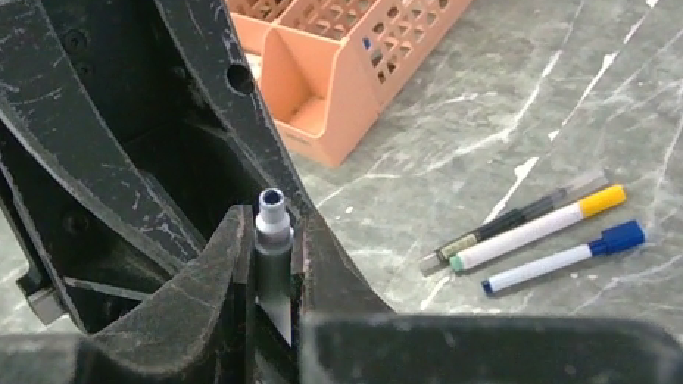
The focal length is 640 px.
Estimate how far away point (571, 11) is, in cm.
55.3
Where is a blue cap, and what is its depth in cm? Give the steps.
Position in the image: (620, 239)
Edges: (589, 248), (642, 230)
Span in pixels = √((642 - 589)² + (248 - 230)²) = 56 px
Actual span ≈ 3.3 cm
Depth = focal length · actual span / span in pixels = 640 · 3.3 / 56 = 37.7 cm
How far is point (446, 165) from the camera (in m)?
0.50
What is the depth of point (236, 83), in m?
0.18
